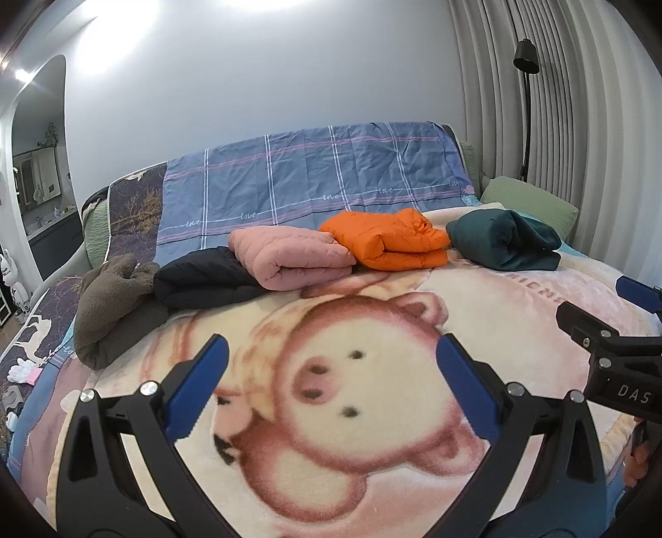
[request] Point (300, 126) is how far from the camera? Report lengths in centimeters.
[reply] 119.8
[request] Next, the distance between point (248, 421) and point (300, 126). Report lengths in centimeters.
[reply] 131.4
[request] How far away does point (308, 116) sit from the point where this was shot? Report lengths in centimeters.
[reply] 118.8
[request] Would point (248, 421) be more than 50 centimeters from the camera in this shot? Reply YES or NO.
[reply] NO
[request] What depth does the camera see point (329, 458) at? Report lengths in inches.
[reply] 8.2
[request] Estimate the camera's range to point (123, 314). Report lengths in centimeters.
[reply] 36.9
